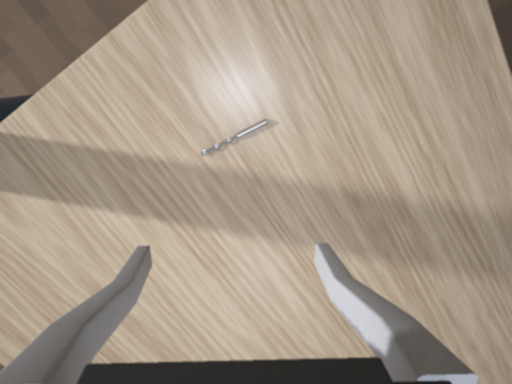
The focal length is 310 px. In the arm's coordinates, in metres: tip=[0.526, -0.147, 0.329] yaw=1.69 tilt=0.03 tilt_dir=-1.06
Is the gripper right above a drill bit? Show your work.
Drill bit: pixel (236, 136)
Where the gripper would land: (238, 135)
Gap right in the picture ≈ -0.002 m
Gap up in the picture ≈ -0.002 m
Picture right, in the arm's axes = (cos(yaw), sin(yaw)) = (cos(1.69), sin(1.69)) = (-0.119, 0.993)
Picture up, in the arm's axes = (-sin(yaw), cos(yaw)) = (-0.993, -0.119)
Move = gap right × picture right + gap up × picture up = -0.002 × (-0.119, 0.993) + (-0.002) × (-0.993, -0.119) = (0.002, -0.002) m
Goal = tip + move = (0.526, -0.147) + (0.002, -0.002) = (0.528, -0.149) m
Distance to move = √(0.002² + (-0.002)²) = 0.003 m
Lined up (within 0.02 m)? 0.003 < 0.02, so yes
